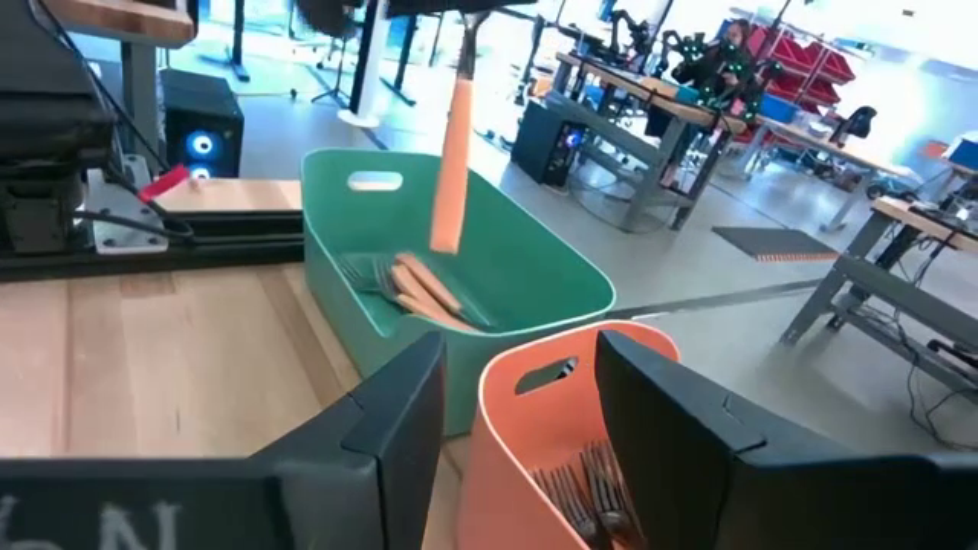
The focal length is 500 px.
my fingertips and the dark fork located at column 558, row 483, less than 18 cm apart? no
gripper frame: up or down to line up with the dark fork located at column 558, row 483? down
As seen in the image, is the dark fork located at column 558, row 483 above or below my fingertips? below
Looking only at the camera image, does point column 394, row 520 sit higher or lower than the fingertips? lower
